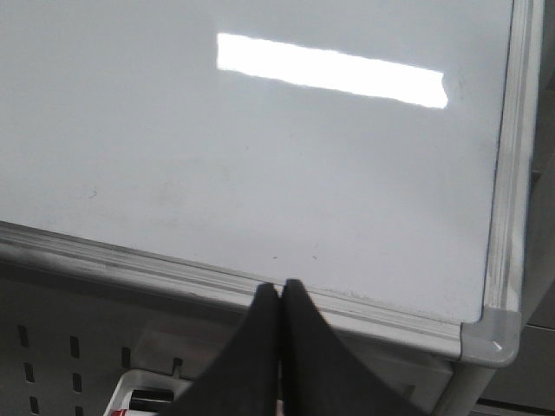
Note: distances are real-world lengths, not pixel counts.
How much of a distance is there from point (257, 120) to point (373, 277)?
11.1 centimetres

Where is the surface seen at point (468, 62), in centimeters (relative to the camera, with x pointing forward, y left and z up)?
(25.7, -11.3, 8.2)

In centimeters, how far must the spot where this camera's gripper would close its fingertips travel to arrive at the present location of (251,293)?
11.3

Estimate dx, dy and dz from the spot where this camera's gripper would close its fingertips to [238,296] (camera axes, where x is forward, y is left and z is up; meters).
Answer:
(0.108, 0.024, -0.020)

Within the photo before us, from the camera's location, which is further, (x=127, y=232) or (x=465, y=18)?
(x=465, y=18)

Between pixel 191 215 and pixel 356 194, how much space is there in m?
0.094

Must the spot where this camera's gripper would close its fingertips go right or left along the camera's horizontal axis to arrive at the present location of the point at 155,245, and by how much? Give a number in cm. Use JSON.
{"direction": "left", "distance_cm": 6.9}

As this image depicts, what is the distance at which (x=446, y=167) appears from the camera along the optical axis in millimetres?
245

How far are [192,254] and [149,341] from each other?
0.112m

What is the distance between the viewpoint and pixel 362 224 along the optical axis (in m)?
0.238

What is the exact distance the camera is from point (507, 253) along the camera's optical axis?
233 millimetres

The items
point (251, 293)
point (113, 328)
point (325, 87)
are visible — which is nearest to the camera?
point (251, 293)

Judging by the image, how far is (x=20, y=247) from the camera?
228 mm

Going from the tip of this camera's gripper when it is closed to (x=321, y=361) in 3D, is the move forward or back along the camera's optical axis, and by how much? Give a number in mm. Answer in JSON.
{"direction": "back", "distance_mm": 41}

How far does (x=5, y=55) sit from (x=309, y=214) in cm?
20.2

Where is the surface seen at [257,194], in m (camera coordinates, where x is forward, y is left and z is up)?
(0.241, 0.013, 0.003)

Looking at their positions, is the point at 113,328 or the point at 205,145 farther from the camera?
the point at 113,328

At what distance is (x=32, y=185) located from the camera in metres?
0.238

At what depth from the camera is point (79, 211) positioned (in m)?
0.236

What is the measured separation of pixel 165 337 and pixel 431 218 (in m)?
0.197

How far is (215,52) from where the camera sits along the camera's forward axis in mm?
257

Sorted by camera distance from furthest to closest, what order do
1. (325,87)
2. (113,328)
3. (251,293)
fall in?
(113,328) → (325,87) → (251,293)

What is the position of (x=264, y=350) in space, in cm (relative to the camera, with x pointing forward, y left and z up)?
(8.0, 0.3, -2.9)

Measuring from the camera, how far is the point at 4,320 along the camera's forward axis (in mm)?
307

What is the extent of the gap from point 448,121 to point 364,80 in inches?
2.16

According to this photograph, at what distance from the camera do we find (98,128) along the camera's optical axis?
246mm
